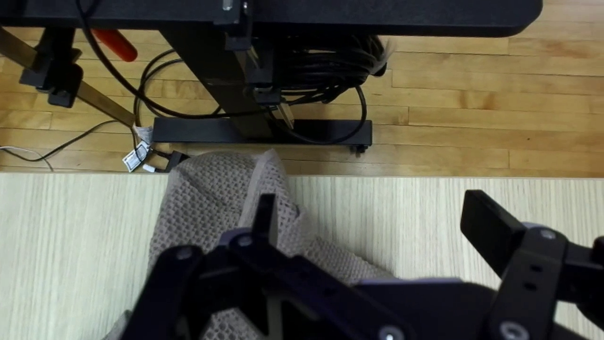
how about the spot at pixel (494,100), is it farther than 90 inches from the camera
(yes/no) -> no
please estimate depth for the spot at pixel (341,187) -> about 11.1 inches
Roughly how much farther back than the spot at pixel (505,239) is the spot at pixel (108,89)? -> about 37.3 inches
